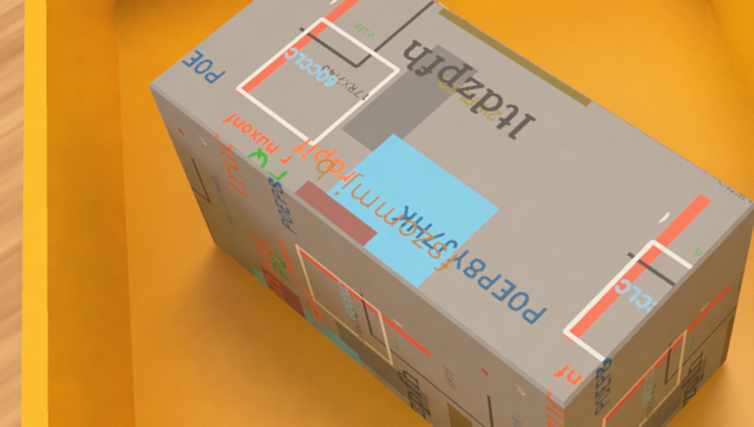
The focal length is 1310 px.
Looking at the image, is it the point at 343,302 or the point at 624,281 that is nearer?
the point at 624,281

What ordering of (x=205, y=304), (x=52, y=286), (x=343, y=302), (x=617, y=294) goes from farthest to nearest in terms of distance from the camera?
(x=205, y=304) → (x=343, y=302) → (x=52, y=286) → (x=617, y=294)

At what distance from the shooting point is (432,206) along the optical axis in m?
0.291

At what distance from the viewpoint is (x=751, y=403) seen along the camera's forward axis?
334mm

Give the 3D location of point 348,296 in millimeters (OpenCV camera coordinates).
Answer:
(-7, 20, 318)

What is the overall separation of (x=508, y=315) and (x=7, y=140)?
0.211 m

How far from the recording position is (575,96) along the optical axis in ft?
0.996

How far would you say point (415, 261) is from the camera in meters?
0.284

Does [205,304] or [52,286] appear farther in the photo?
[205,304]

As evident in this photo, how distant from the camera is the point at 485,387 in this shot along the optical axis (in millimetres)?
288

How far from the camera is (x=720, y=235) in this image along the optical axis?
27.8cm

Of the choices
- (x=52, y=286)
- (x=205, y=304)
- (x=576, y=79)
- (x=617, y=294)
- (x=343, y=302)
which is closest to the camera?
(x=617, y=294)

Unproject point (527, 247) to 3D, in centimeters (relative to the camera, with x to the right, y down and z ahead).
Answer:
(3.2, 0.7, 28.2)

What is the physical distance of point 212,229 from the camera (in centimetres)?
37.4

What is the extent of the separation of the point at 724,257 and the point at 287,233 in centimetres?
10.4

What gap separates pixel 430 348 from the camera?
11.74 inches

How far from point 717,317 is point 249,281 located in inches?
5.26

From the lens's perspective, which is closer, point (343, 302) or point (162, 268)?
point (343, 302)

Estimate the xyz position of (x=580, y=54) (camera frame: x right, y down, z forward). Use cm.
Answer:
(6.3, -4.9, 40.6)

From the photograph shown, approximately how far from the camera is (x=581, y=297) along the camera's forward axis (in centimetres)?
27.4

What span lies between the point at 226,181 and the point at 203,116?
2.2 centimetres

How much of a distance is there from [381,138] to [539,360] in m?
0.068

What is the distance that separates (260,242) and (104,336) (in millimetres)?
47
